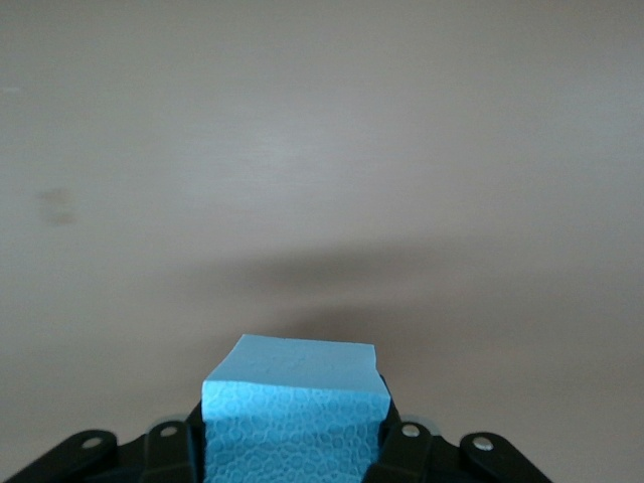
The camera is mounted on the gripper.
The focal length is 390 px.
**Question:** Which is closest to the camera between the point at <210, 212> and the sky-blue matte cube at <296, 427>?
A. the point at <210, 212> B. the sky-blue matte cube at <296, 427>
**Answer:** B

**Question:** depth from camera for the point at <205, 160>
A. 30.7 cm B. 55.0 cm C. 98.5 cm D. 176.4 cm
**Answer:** A

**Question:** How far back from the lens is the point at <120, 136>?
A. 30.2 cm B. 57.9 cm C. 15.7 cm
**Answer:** A

